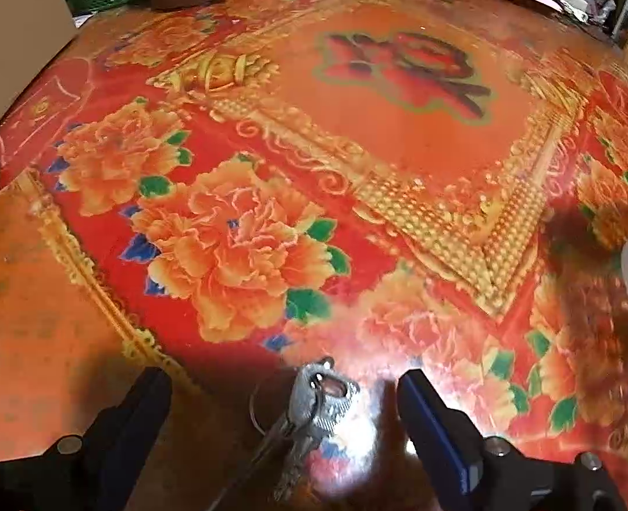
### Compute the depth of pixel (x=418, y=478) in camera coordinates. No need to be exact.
I'd say 12 centimetres.

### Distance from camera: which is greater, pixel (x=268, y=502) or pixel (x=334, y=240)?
It's pixel (x=334, y=240).

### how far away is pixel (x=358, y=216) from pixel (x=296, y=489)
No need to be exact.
13 centimetres

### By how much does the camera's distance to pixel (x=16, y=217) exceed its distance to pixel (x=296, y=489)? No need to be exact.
Pixel (x=16, y=217) sits 6 centimetres further back.

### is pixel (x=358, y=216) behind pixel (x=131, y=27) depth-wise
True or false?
False

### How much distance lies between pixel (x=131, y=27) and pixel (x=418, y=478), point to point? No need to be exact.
It comes to 45 centimetres.

